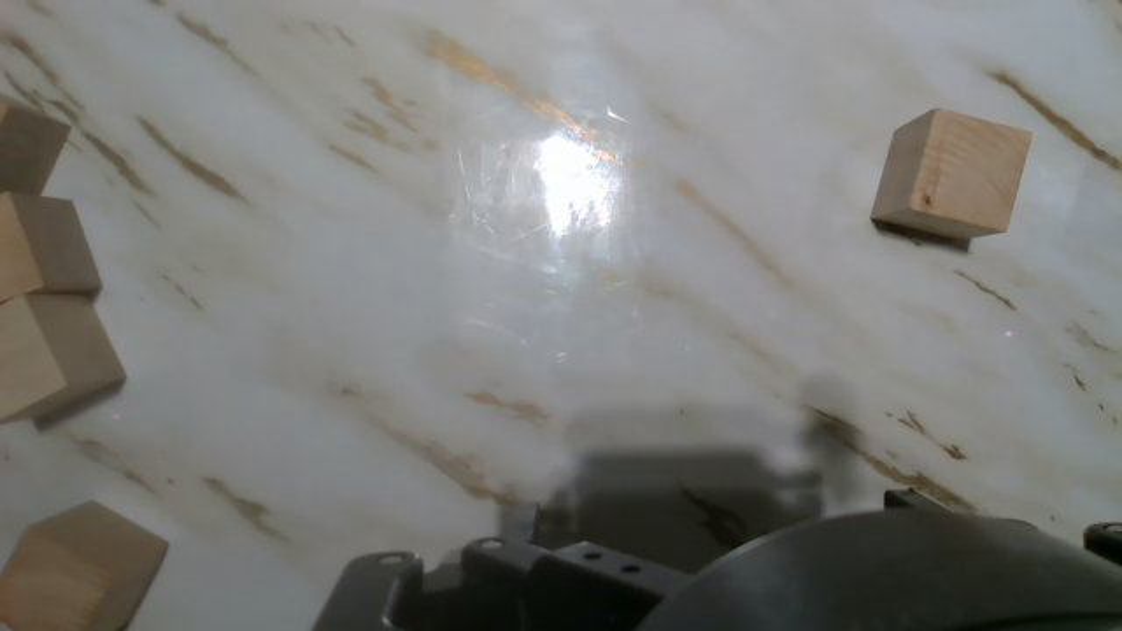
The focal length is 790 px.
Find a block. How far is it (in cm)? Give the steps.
Position in the image: (956, 155)
Endpoints: (888, 159), (1015, 192)
Span in the image = √((1015 − 888)² + (192 − 159)²) = 131 px
Physical span ≈ 6.2 cm
Distance from the camera = focal length × physical span ÷ span in the image = 790 × 6.2 ÷ 131 = 37.4 cm
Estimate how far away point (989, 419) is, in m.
0.42
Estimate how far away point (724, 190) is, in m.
0.42
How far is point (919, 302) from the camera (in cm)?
42.4
